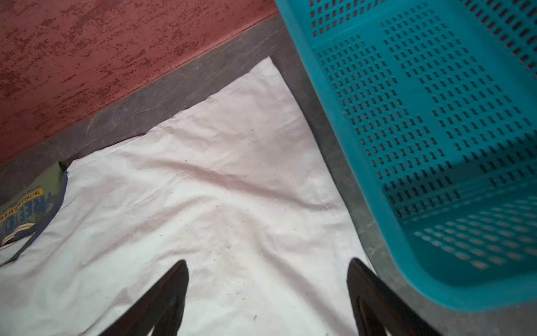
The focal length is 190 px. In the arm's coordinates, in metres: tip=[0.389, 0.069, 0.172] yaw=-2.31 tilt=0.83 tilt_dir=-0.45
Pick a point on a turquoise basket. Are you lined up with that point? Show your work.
Turquoise basket: at (422, 72)
Going straight down, the gripper lands at: (301, 247)
Error right in the picture ≈ 0.176 m
Error up in the picture ≈ 0.204 m
Picture right, in the arm's axes = (cos(yaw), sin(yaw)) = (cos(-2.31), sin(-2.31)) = (-0.674, -0.739)
Picture up, in the arm's axes = (-sin(yaw), cos(yaw)) = (0.739, -0.674)
Move = error right × picture right + error up × picture up = 0.176 × (-0.674, -0.739) + 0.204 × (0.739, -0.674) = (0.032, -0.268) m
Goal = tip + move = (0.389, 0.069) + (0.032, -0.268) = (0.421, -0.199) m
Distance to move = √(0.032² + (-0.268)²) = 0.270 m
Lined up (within 0.02 m)? 0.270 ≥ 0.02, so no
